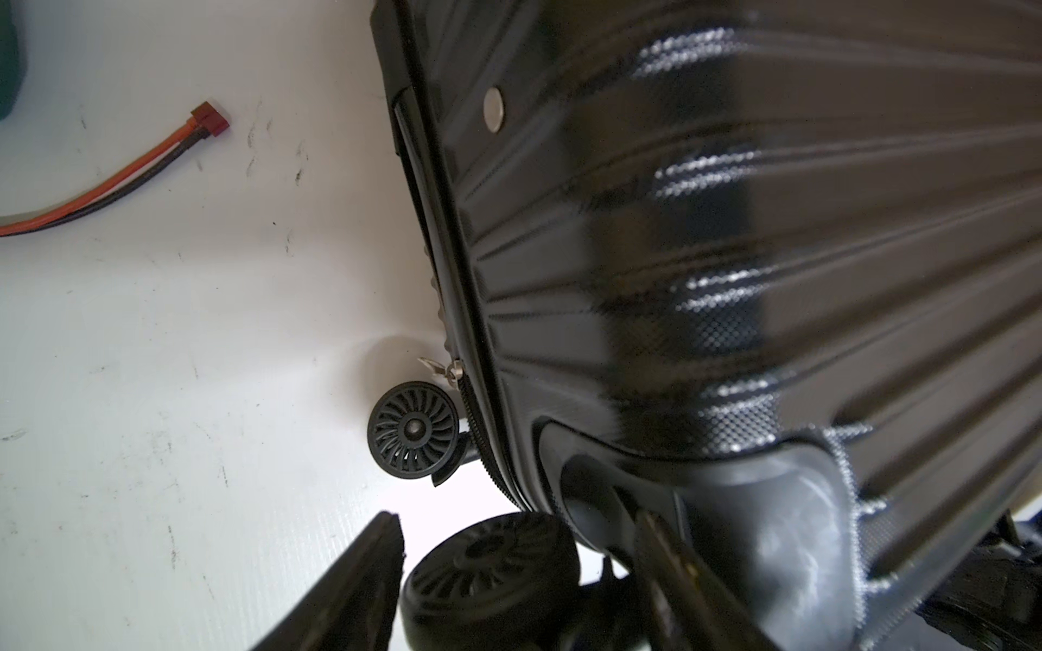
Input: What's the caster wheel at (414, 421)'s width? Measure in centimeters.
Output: 5.4 centimeters
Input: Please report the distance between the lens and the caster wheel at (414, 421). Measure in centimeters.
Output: 22.6 centimeters
